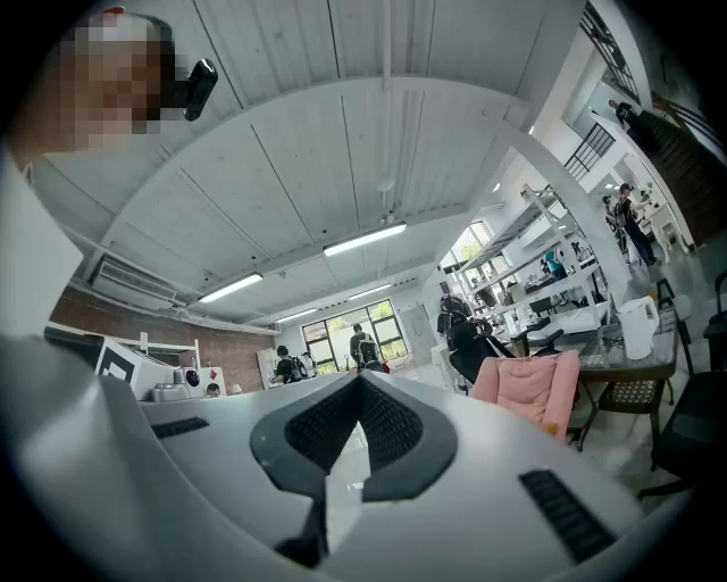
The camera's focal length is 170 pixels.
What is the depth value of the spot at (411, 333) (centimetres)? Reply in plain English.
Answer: Relative to the camera, the spot at (411, 333) sits at a depth of 525.2 centimetres.
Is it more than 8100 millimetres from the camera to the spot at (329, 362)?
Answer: No
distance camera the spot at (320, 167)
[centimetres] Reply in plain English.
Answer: The spot at (320, 167) has a depth from the camera of 145.3 centimetres.
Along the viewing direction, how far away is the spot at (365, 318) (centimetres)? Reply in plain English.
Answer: The z-distance from the camera to the spot at (365, 318) is 575.4 centimetres.
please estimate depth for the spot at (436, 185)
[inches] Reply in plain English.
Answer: The spot at (436, 185) has a depth from the camera of 82.5 inches.
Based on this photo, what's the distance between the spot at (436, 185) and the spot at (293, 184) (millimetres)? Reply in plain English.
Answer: From the spot at (436, 185) to the spot at (293, 184) it is 1874 millimetres.
